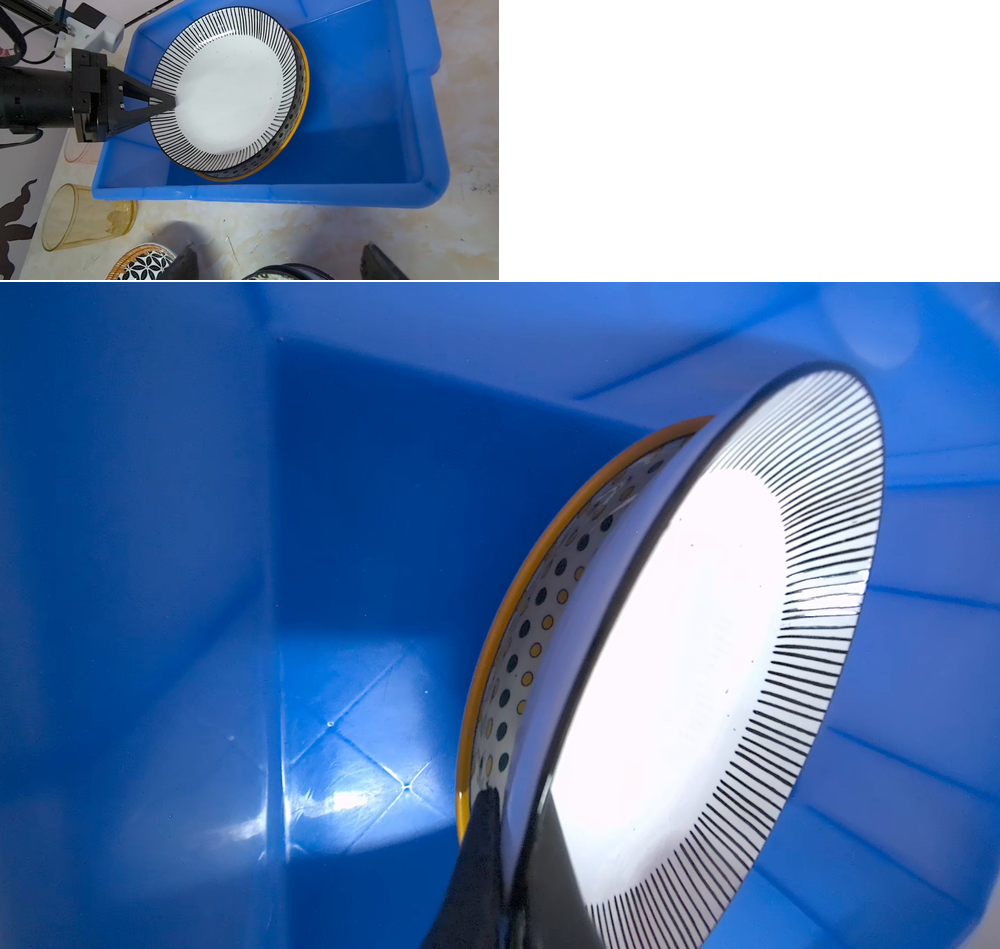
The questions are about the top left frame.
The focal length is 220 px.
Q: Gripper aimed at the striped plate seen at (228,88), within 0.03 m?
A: Nope.
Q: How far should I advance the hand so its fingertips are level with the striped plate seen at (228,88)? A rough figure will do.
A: 0.24 m.
